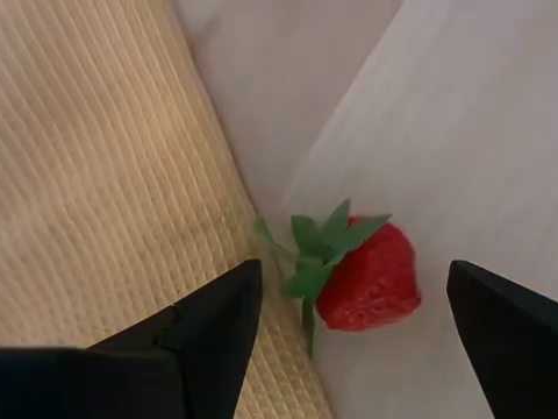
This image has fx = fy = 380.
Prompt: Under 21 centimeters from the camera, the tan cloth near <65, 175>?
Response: Yes.

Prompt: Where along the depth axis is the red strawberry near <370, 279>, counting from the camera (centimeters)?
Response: 10.7 centimeters.

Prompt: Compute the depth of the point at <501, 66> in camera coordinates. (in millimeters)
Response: 118 millimeters.

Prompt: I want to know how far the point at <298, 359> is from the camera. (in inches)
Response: 4.5 inches.

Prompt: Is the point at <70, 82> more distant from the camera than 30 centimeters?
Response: No.

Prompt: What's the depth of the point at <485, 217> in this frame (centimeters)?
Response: 11.8 centimeters.

